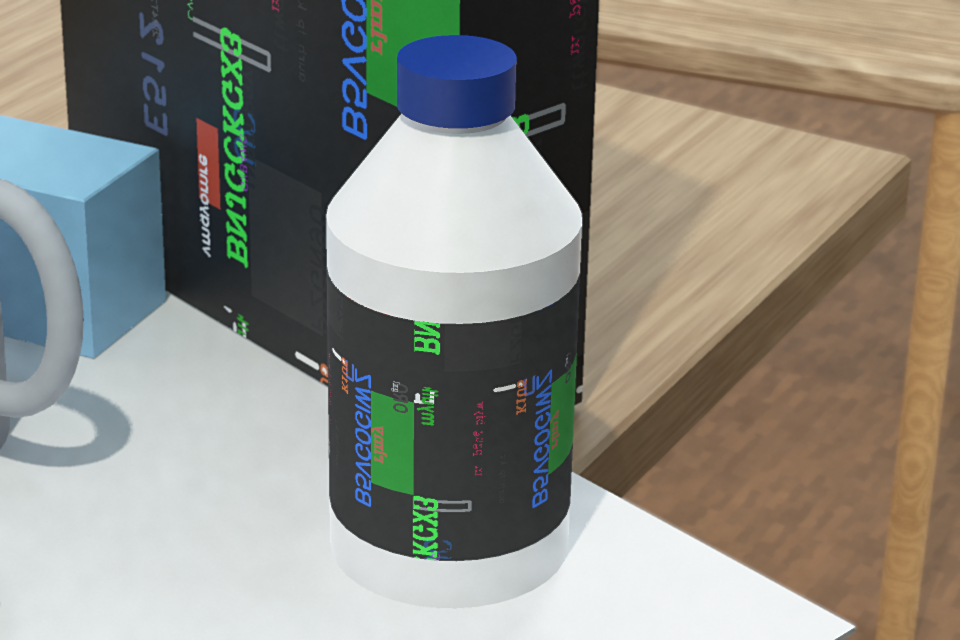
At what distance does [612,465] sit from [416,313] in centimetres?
14.9

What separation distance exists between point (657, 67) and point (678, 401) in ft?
2.993

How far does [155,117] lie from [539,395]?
0.686ft

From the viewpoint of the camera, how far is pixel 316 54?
2.350 ft

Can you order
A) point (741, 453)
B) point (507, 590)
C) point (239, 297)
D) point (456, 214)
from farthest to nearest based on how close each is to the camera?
point (741, 453)
point (239, 297)
point (507, 590)
point (456, 214)

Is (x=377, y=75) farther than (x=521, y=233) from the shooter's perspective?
Yes

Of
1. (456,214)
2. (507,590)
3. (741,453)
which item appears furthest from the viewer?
(741,453)

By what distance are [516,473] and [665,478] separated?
140.2 cm

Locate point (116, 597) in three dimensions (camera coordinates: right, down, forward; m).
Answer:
(-0.097, 0.074, 0.664)

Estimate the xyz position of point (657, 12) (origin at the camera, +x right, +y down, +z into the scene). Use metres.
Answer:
(0.121, -0.210, 1.698)

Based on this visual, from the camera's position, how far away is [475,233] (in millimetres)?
617

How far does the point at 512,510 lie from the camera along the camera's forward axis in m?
0.653

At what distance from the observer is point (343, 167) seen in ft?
2.374

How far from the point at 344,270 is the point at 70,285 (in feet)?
0.290

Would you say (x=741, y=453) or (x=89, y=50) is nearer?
(x=89, y=50)

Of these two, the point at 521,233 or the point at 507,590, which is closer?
the point at 521,233

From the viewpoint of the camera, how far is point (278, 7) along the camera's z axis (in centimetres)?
72.3

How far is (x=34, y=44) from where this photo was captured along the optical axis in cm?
101.6

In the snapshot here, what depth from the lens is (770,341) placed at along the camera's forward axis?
0.849 metres

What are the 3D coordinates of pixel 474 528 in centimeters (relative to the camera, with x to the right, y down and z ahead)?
(-0.1, 5.5, 65.1)

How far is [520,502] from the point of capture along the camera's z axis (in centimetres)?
65.3

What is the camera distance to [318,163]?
0.732 meters

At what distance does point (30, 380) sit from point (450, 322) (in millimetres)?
140
